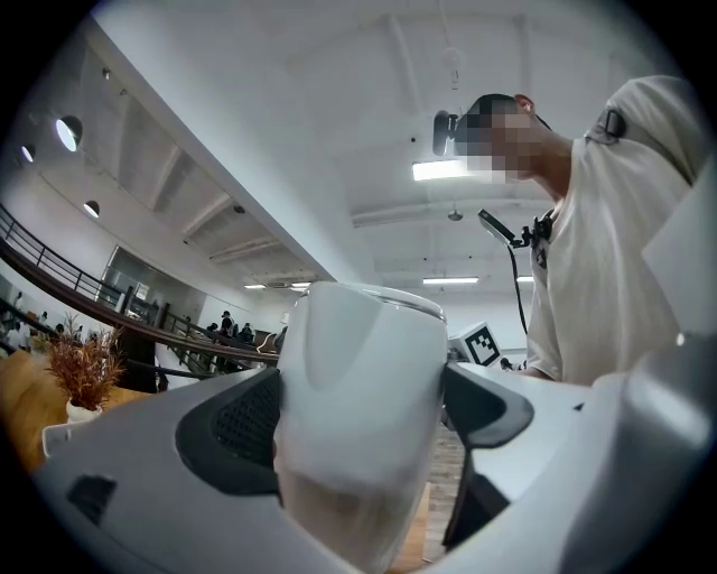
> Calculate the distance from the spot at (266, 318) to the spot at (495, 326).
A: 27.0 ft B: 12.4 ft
A: 27.0 ft
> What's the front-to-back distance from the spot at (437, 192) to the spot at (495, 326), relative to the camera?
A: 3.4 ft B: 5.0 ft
B: 5.0 ft
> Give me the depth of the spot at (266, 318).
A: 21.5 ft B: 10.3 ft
A: 21.5 ft
